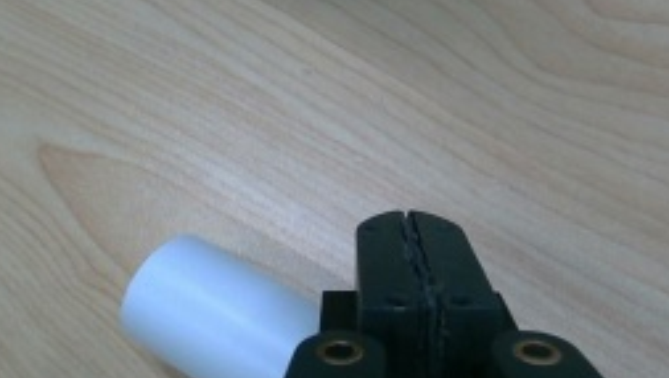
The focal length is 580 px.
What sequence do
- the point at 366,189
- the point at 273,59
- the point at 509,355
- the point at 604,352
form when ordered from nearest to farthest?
the point at 509,355, the point at 604,352, the point at 366,189, the point at 273,59

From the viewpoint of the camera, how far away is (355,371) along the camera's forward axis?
0.066 metres

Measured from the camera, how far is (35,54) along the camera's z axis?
7.15 inches

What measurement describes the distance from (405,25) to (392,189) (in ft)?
0.173

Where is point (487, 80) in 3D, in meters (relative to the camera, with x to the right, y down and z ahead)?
(0.041, -0.029, 0.153)

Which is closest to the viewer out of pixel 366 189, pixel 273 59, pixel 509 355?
pixel 509 355

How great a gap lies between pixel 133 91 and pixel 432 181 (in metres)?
0.090

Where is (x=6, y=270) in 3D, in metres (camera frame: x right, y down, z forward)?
(-0.083, 0.021, 0.147)

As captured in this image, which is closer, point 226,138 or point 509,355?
point 509,355

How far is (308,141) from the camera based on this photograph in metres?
0.152

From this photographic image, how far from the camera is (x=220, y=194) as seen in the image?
148 millimetres

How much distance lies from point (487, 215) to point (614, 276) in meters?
0.031

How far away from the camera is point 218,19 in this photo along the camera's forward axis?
17.7cm

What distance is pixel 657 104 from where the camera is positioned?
14.2cm

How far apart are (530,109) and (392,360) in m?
0.093

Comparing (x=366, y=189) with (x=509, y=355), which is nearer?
(x=509, y=355)

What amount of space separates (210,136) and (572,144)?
93 millimetres

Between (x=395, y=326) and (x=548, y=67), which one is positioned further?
(x=548, y=67)

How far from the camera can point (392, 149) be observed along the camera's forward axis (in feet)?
0.481

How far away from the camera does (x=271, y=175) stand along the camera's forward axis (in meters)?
0.148

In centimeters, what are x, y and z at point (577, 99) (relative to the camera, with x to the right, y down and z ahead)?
(6.2, -2.3, 14.6)

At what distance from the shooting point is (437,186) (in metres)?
0.140

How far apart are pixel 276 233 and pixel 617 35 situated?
0.343ft
